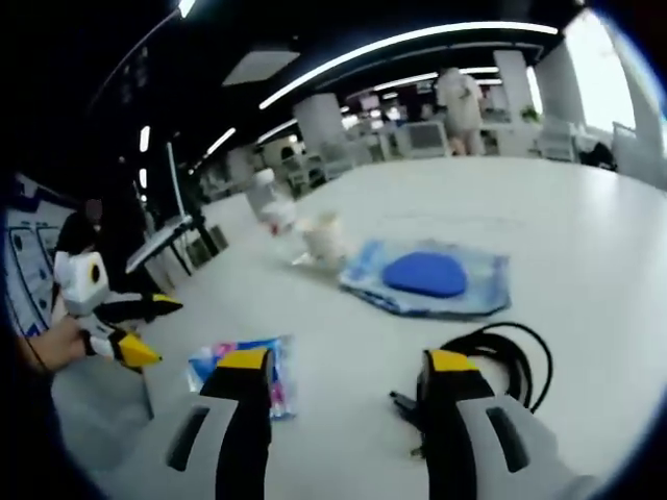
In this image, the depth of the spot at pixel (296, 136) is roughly 4.940 m.
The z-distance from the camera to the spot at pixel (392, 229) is 0.408 m.
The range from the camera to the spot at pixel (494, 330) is 0.171 m.
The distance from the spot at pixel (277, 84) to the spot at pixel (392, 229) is 4.952 m.
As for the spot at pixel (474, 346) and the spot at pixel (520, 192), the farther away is the spot at pixel (520, 192).
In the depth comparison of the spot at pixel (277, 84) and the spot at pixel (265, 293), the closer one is the spot at pixel (265, 293).
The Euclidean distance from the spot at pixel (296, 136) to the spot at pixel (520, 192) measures 5.592 m.
